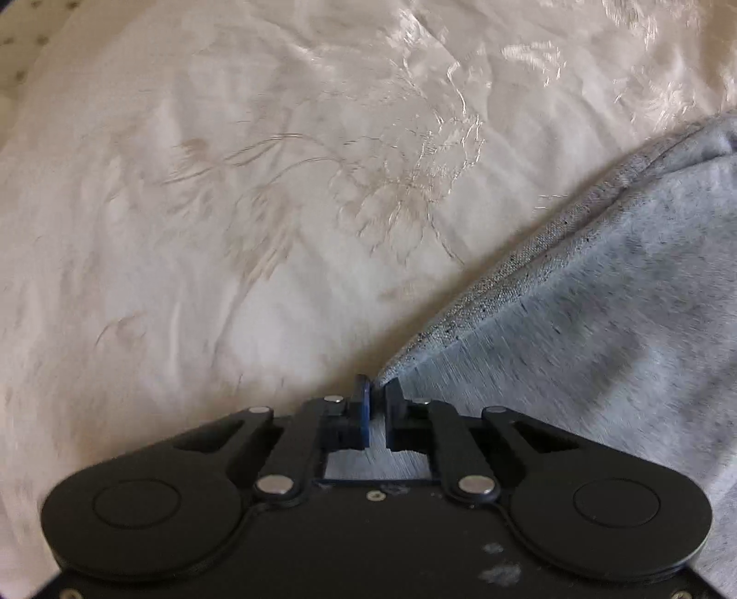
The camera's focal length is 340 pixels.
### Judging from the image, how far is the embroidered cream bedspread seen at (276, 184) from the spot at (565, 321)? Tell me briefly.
18.3 cm or so.

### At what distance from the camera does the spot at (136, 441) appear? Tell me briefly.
Depth: 19.9 cm.

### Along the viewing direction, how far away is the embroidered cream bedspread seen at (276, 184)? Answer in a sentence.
The camera is 20.1 cm from the embroidered cream bedspread seen at (276, 184).

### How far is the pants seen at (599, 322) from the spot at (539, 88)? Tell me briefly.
About 15.3 cm, straight-line.

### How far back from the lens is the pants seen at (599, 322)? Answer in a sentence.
I'd estimate 14.0 cm.

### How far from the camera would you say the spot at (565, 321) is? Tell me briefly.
About 14.4 cm from the camera.

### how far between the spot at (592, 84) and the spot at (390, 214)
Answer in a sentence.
It's about 17.4 cm.

